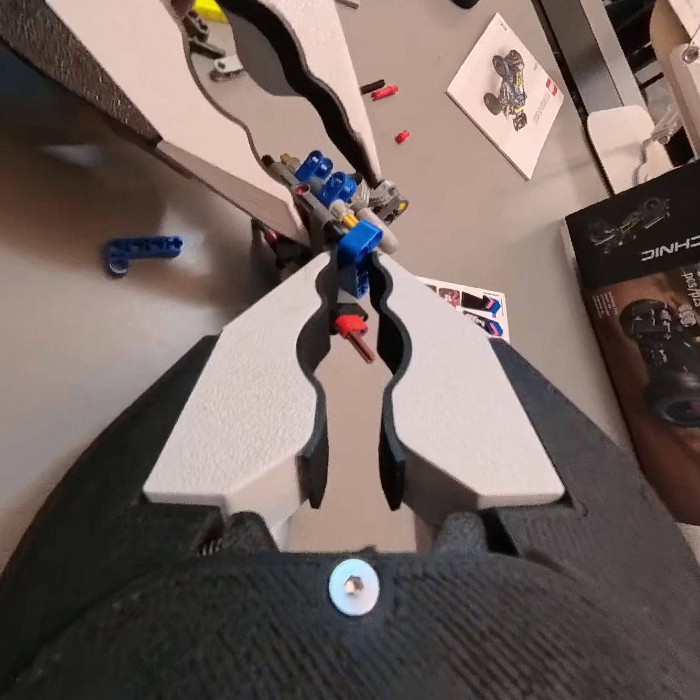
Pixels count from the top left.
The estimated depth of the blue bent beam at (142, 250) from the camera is 18.2 cm.
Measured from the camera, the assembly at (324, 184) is 15.5 cm away.
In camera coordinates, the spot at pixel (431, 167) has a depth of 28.9 cm.
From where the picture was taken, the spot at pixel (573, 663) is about 4.9 cm away.
